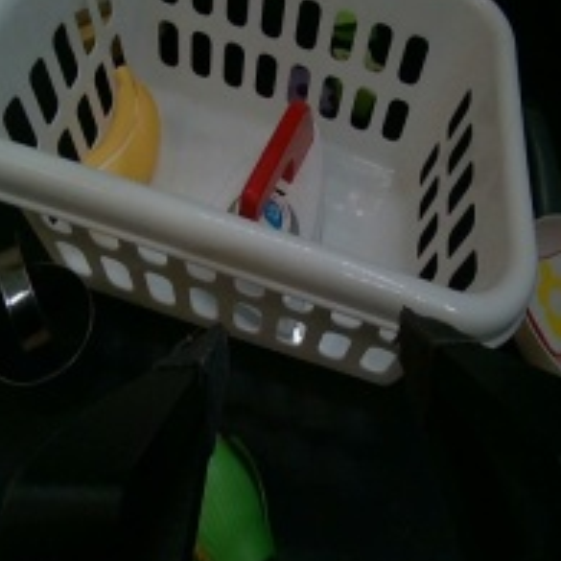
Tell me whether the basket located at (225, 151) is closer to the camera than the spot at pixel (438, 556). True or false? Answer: false
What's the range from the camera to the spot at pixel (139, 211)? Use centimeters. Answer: approx. 20.0 cm
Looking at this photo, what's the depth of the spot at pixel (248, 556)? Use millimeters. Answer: approx. 205 mm
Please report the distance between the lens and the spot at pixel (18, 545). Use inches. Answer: approx. 2.8 in
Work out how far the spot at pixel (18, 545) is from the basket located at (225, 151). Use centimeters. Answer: approx. 30.6 cm
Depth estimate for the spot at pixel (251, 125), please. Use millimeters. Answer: approx. 371 mm
